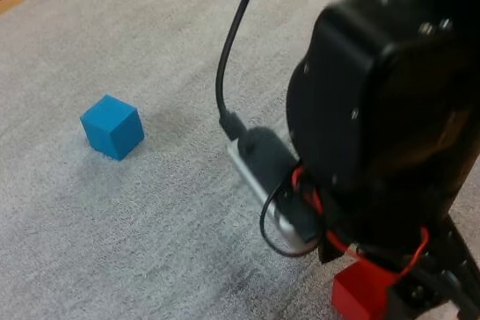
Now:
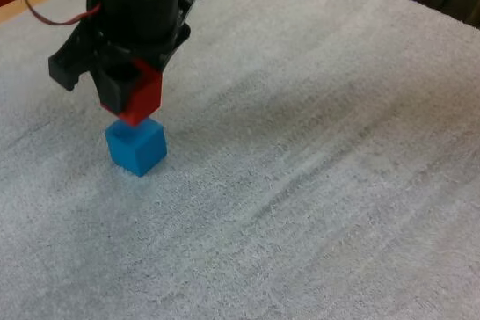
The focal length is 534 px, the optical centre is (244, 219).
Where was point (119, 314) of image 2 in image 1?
[106, 290]
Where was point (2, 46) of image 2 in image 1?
out of view
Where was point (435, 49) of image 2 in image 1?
hidden
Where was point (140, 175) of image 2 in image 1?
[119, 159]
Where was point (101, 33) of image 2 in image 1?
moved
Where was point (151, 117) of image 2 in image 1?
[126, 102]
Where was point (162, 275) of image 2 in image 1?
[146, 250]
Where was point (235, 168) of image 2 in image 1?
[211, 144]
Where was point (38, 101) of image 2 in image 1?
[16, 99]
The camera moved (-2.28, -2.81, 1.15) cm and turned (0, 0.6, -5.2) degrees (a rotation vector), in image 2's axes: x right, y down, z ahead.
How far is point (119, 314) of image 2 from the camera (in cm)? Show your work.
In image 1: (106, 290)
Lens distortion: small
Corrected for the turn = (106, 290) rotated by (0, -0.6, 5.2) degrees = (94, 277)
Shift in y = 277 - 314 = -37 px
Pixels from centre = 277 - 219 = 58 px
Depth = (focal length × move down - pixels from centre × move ahead) / shift = (534 × (-2.81) - 58 × 1.15) / (-37) = (-1500.54 - 66.7) / (-37) = -1567.24 / (-37) = 42.4 cm
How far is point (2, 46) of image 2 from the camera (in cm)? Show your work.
In image 1: out of view, so can't triangulate
Depth by eye ≈ 65.4 cm
